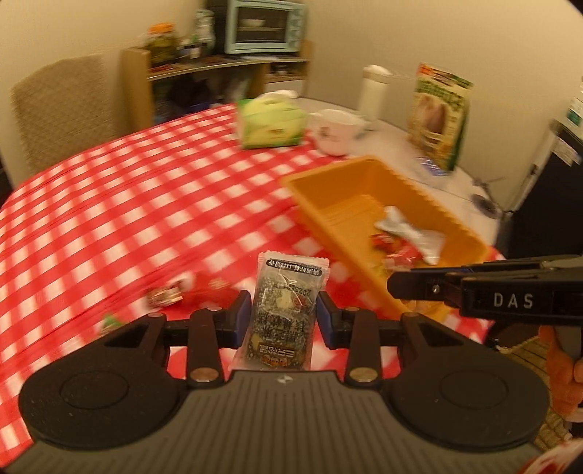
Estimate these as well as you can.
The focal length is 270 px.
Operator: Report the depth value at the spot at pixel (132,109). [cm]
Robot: 105.0 centimeters
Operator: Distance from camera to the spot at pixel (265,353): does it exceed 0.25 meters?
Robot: No
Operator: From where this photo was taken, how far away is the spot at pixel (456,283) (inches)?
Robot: 4.7 inches
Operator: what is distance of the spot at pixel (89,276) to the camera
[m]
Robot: 0.292 meters
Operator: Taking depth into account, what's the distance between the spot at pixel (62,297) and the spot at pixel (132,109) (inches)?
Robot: 44.0 inches
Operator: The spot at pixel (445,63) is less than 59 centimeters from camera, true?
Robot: No
